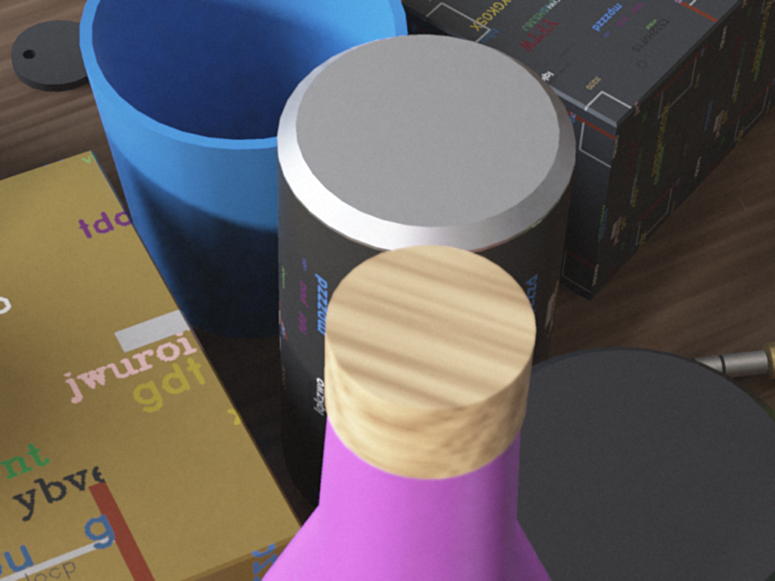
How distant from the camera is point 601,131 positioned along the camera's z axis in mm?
575

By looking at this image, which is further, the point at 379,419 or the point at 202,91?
the point at 202,91

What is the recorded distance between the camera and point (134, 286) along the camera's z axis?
53.2 cm

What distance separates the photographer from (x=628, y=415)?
464mm

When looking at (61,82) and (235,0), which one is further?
(61,82)

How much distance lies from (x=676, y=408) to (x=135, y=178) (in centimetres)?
16.9

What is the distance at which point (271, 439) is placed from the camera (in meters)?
0.593

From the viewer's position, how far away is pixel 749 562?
1.452 ft

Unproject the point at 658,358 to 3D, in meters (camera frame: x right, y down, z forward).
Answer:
(0.057, 0.014, 0.474)

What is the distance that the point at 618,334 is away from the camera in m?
0.618

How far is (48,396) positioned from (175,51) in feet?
0.426

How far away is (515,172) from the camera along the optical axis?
49.0 centimetres

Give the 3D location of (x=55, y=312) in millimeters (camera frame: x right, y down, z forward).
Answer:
(-77, 5, 527)

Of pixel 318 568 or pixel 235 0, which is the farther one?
pixel 235 0

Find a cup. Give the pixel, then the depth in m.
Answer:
(214, 94), 0.621 m

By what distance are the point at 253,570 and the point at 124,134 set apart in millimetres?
122

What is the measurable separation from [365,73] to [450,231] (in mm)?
49

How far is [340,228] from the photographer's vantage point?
483mm
